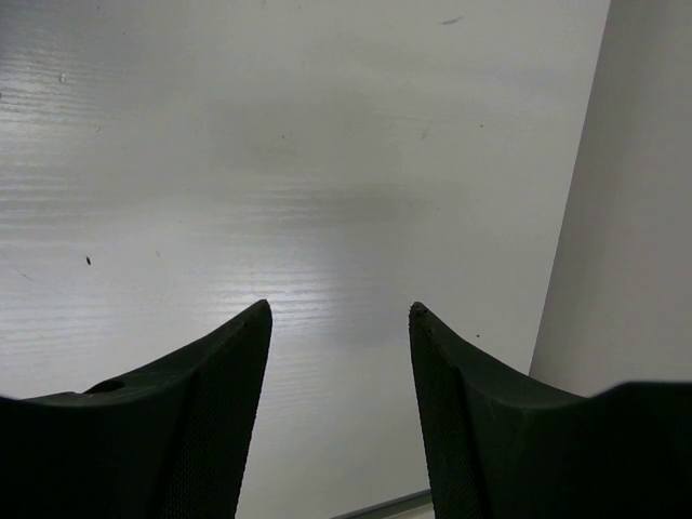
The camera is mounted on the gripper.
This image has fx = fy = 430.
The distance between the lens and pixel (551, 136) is 26.6 centimeters.
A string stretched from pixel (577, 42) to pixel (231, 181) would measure 22.0 centimeters.
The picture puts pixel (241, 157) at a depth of 19.8 centimeters.
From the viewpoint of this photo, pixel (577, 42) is 25.2 centimeters away.
